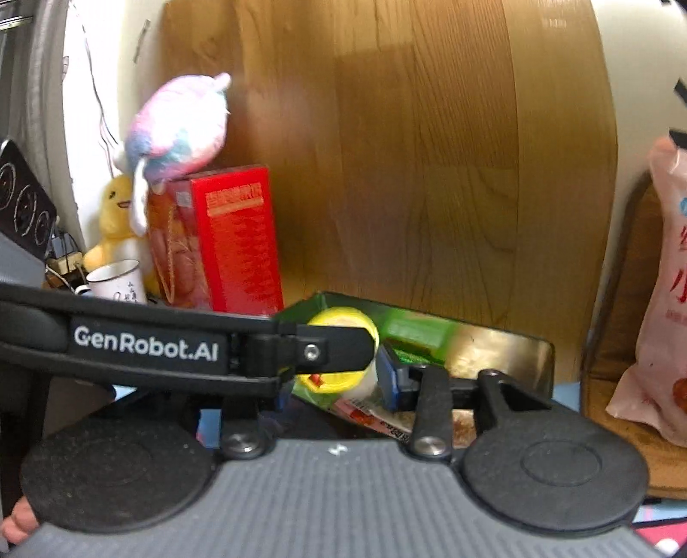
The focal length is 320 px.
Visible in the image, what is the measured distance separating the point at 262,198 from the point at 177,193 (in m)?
0.095

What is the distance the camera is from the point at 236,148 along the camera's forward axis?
1.312ft

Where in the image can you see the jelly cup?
(344, 321)

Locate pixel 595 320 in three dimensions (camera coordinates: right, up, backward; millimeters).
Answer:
(253, -45, -232)

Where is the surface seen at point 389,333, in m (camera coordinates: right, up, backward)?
(0.043, -0.047, -0.248)

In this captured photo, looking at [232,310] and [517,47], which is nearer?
[517,47]

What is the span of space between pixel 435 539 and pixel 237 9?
1.655 feet

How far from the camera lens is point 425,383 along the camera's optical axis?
0.285ft

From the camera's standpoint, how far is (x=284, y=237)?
406 millimetres

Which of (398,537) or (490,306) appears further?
(490,306)

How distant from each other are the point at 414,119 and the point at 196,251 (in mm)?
246

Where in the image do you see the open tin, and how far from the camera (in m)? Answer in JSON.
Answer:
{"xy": [507, 352], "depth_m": 0.195}

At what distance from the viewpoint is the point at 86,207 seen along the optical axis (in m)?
0.567

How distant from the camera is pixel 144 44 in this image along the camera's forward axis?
0.431 metres

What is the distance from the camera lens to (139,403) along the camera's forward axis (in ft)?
0.203

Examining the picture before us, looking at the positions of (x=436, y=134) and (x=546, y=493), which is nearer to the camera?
(x=546, y=493)

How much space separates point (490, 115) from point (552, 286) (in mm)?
163

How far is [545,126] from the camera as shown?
192 mm

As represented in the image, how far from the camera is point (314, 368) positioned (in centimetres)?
9.6
